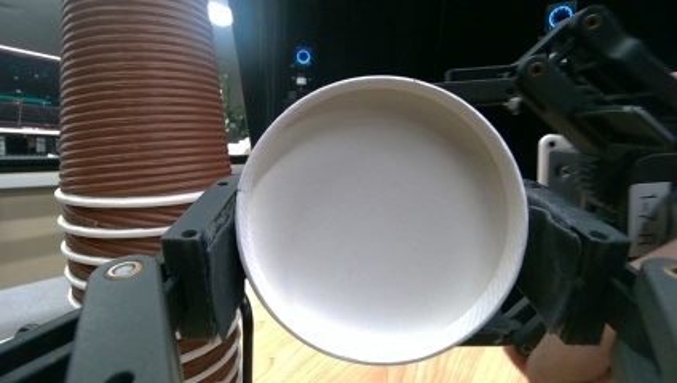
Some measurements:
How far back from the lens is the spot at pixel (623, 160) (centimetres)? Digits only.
12.8
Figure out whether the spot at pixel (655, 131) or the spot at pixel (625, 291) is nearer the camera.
spot at pixel (625, 291)
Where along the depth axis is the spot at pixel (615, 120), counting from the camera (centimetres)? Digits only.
12.3
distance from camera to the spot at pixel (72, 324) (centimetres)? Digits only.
6.3
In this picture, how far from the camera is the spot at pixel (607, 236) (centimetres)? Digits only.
6.7
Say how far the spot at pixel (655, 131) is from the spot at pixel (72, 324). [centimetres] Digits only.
17.2
